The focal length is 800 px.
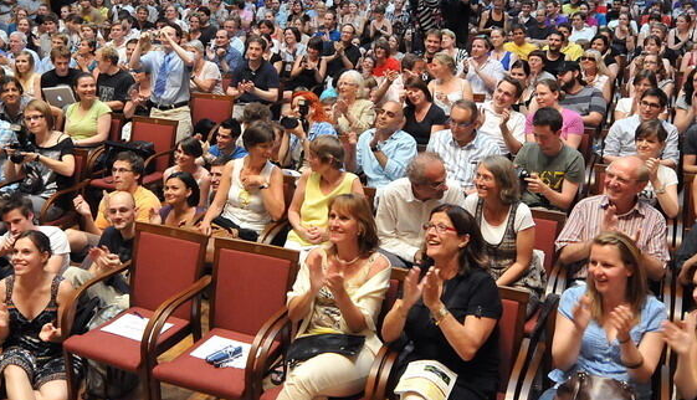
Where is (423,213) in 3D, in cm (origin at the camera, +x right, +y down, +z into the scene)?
(36, 6, 385)

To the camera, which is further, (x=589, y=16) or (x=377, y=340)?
(x=589, y=16)

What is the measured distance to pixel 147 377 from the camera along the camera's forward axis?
330cm

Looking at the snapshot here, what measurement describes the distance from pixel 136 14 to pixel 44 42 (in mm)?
1561

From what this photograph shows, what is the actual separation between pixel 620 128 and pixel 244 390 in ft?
10.6

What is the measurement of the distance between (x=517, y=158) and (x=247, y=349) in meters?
1.96

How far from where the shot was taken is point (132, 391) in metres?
3.82

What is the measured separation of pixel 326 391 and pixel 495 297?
0.70 metres

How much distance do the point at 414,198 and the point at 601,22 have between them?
8.66 meters

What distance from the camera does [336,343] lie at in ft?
9.98

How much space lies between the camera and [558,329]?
2.78m

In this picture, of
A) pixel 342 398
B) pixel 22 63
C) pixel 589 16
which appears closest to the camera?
pixel 342 398

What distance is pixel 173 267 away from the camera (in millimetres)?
3777

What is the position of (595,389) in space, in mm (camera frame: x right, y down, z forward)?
(781, 598, 2560)

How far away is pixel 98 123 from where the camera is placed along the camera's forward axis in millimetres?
5775

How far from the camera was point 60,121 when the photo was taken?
18.9ft

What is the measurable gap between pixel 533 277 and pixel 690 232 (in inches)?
29.9

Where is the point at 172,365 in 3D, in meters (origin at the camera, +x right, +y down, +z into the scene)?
(-0.72, 0.68, 3.30)

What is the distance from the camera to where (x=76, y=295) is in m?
3.60

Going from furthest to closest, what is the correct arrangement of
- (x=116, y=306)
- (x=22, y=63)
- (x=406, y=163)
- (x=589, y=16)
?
(x=589, y=16) → (x=22, y=63) → (x=406, y=163) → (x=116, y=306)

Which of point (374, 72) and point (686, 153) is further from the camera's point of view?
point (374, 72)

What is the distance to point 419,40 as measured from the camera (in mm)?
9964

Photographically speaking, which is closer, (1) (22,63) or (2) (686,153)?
(2) (686,153)
